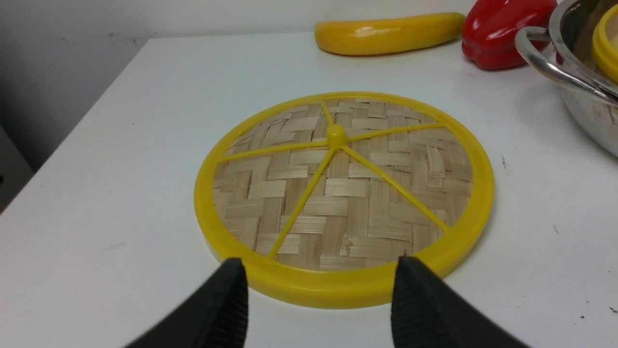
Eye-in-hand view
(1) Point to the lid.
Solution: (x=345, y=193)
